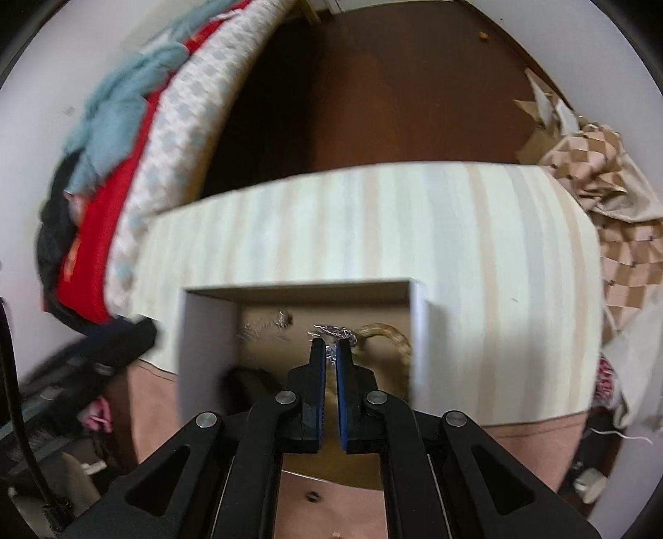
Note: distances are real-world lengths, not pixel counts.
How far does pixel (134, 200) sit from pixel (293, 231)?
approximately 36.2cm
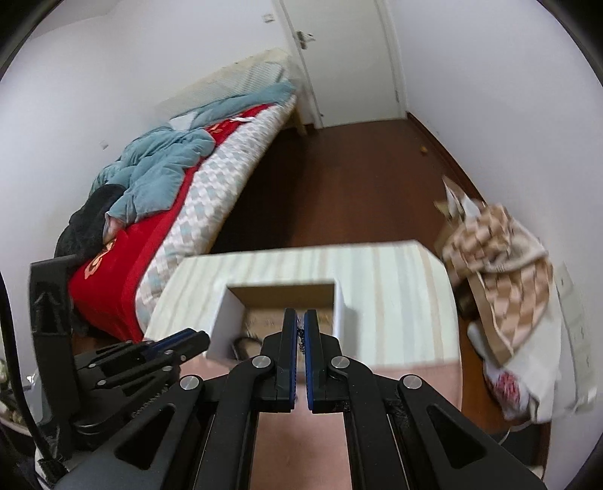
How far does pixel (380, 104) sit from pixel (458, 384)?
approximately 227.9cm
